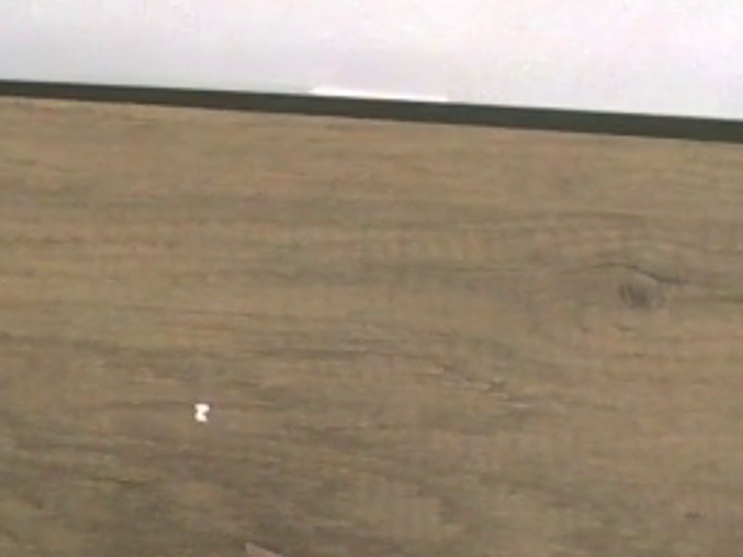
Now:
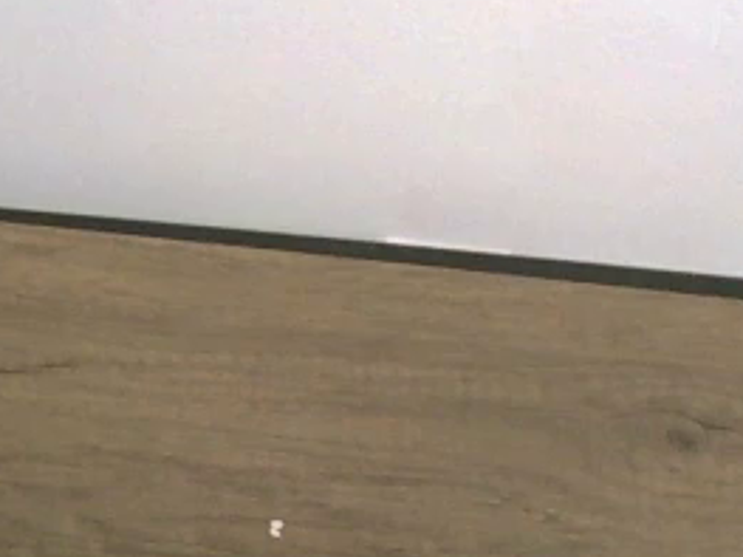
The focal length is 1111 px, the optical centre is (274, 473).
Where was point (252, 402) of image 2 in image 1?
[172, 277]
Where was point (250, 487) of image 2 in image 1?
[172, 369]
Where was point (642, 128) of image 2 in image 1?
out of view
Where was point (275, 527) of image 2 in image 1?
[200, 411]
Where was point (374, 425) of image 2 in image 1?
[304, 295]
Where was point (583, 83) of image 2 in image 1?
out of view
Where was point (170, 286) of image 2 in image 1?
[78, 154]
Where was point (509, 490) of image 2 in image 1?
[451, 359]
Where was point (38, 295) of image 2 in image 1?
out of view
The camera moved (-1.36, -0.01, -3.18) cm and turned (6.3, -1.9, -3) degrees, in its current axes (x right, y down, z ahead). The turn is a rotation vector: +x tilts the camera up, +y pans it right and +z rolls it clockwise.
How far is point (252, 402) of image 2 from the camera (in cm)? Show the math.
Same point in image 1: (172, 277)
Lens distortion: small
Without the rotation = (172, 277) rotated by (-6.3, 1.9, 3) degrees = (217, 397)
Disparity in x = 217 - 252 = -35 px
Pixels from centre = 217 - 274 = -57 px
Depth = (focal length * move right - pixels from centre * move ahead) / disparity = (1111 * (-1.36) - (-57) * (-3.18)) / (-35) = (-1510.96 - 181.26) / (-35) = -1692.22 / (-35) = 48.3 cm
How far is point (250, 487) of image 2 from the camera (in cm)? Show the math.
Same point in image 1: (172, 369)
Lens distortion: small
Without the rotation = (172, 369) rotated by (-6.3, 1.9, 3) degrees = (212, 487)
Disparity in x = 212 - 250 = -38 px
Pixels from centre = 212 - 274 = -62 px
Depth = (focal length * move right - pixels from centre * move ahead) / disparity = (1111 * (-1.36) - (-62) * (-3.18)) / (-38) = (-1510.96 - 197.16) / (-38) = -1708.12 / (-38) = 45.0 cm
